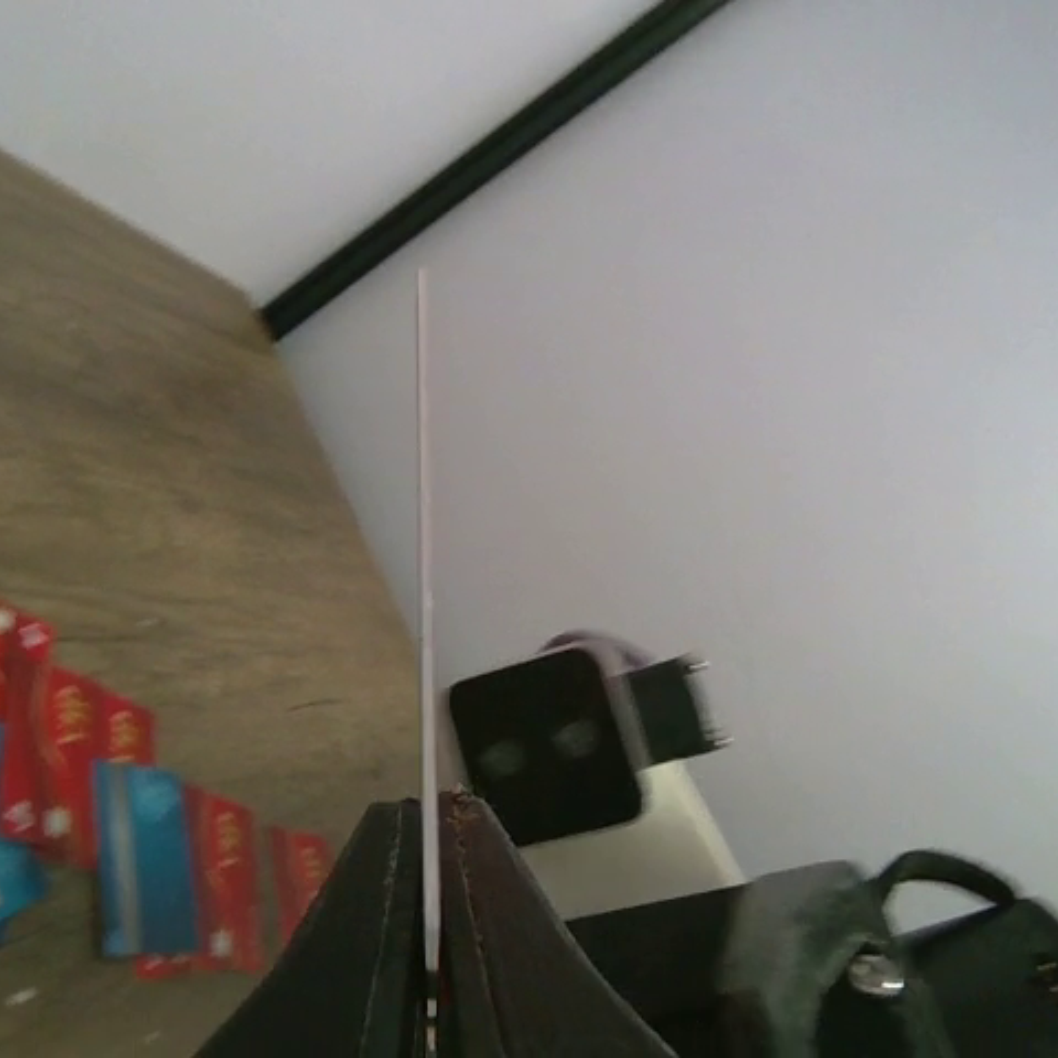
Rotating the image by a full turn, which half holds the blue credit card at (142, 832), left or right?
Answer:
Left
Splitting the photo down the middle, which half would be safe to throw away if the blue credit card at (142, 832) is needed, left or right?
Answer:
Right
